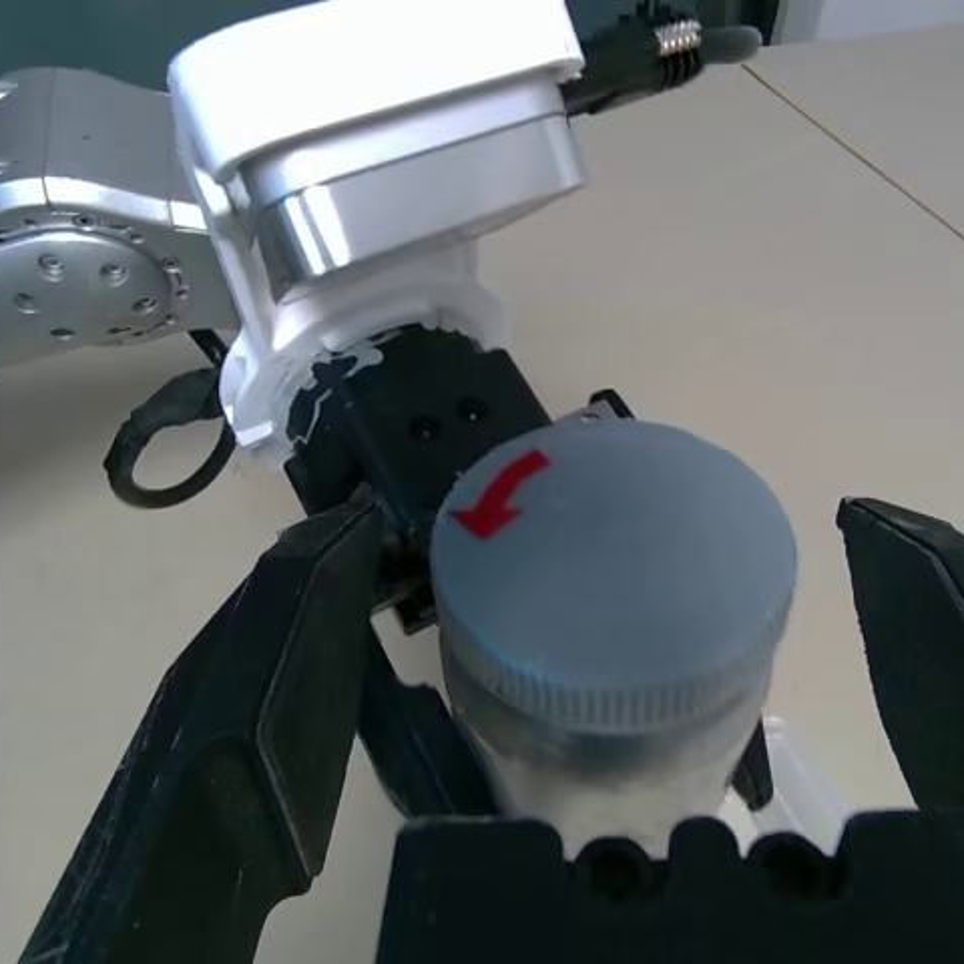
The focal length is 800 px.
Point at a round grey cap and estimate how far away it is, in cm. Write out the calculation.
Position in the image: (615, 557)
Edges: (432, 576), (794, 576)
Span in the image = 794 - 432 = 362 px
Actual span ~ 5.1 cm
Depth = focal length * actual span / span in the image = 800 * 5.1 / 362 = 11.3 cm
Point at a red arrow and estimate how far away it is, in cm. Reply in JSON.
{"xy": [491, 513], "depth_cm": 12.0}
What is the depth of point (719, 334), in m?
0.474
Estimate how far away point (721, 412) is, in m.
0.427
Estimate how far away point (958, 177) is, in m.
0.625
